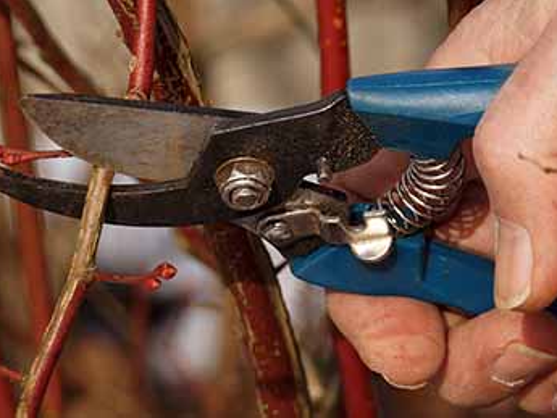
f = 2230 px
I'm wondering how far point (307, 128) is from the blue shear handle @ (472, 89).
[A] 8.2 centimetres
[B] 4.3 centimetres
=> [B]
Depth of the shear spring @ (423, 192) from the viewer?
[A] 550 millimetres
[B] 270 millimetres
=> [A]
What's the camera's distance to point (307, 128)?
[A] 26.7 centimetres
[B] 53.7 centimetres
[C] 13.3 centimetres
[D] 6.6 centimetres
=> [B]
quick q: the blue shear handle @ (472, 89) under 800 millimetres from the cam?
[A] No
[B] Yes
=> [B]
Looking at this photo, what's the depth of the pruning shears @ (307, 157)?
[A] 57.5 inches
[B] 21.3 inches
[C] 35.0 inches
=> [B]
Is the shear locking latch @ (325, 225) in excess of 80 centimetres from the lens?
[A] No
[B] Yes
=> [A]
